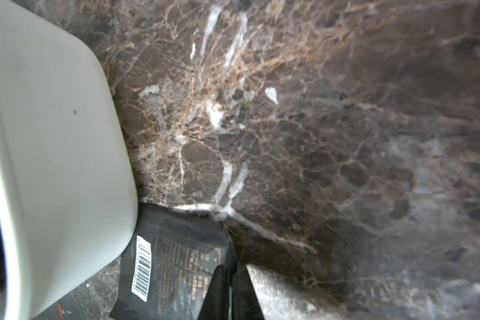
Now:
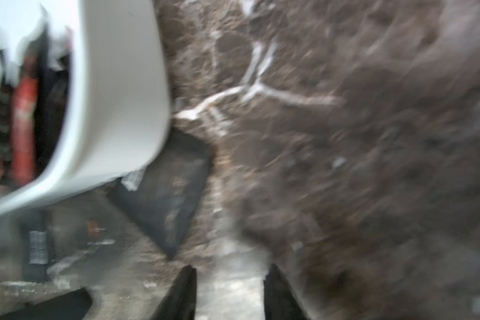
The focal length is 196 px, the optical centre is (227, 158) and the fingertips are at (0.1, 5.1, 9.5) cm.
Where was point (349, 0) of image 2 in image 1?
[322, 147]
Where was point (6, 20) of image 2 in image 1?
out of view
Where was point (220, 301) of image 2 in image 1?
out of view
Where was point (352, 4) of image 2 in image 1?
[325, 152]
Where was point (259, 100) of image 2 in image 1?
[231, 224]
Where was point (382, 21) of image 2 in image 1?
[354, 181]
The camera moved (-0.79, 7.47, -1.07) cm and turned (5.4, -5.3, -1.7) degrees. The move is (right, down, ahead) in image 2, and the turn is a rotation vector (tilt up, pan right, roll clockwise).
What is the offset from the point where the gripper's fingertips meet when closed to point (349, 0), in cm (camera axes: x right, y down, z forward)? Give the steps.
In image 1: (322, 147)
Lens distortion: small
With the camera's turn undone = (322, 147) rotated by (-5.4, 5.3, 1.7) degrees = (346, 169)
Parallax in y = 169 − 0 = 169 px
Pixels from centre = 169 − 158 = 11 px
Depth = (focal length × move down − pixels from centre × move ahead) / parallax = (196 × 7.47 − 11 × (-1.07)) / 169 = (1464.12 − (-11.77)) / 169 = 1475.89 / 169 = 8.7 cm
Right of the camera ≈ 5.4 cm
Down from the camera ≈ -6.6 cm
From the fingertips = (right, down, depth) − fingertips = (5.4, -6.6, 8.7) − (0.1, 5.1, 9.5) = (5.3, -11.7, -0.8) cm
Between the fingers? no
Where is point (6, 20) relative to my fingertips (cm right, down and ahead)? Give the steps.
In image 1: out of view, so can't triangulate
Depth ≈ 16.7 cm
Right of the camera ≈ -18.9 cm
Down from the camera ≈ -11.0 cm
From the fingertips = (right, down, depth) − fingertips = (-18.9, -11.0, 16.7) − (0.1, 5.1, 9.5) = (-19.0, -16.1, 7.2) cm
Between the fingers? no
